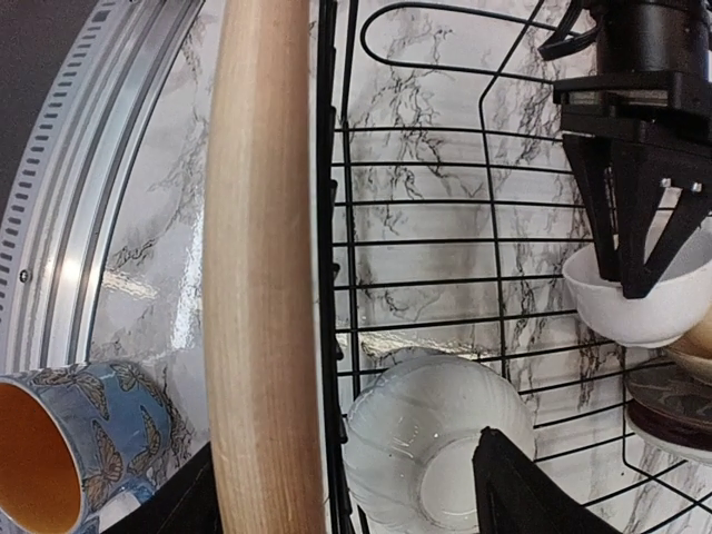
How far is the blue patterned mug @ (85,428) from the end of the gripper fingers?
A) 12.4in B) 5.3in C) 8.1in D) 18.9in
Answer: B)
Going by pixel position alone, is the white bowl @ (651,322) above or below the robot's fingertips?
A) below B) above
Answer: B)
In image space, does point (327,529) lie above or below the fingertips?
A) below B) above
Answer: A)
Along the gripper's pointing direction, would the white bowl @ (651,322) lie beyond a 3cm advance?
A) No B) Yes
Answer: B)
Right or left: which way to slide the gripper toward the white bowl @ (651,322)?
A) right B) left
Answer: A)
